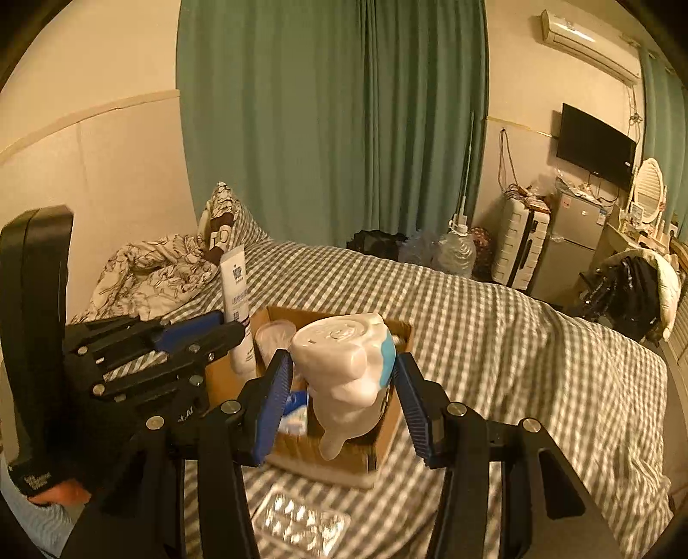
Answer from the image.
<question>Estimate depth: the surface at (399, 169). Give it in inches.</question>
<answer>78.2in.</answer>
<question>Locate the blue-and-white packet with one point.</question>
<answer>(295, 413)</answer>
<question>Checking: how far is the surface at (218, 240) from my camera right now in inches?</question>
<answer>20.9in.</answer>
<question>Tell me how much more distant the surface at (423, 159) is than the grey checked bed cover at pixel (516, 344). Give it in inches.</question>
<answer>59.2in.</answer>
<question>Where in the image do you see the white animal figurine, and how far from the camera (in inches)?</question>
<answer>(348, 370), 4.0in</answer>
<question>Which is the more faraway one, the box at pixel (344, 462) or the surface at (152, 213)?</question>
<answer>The surface at (152, 213).</answer>
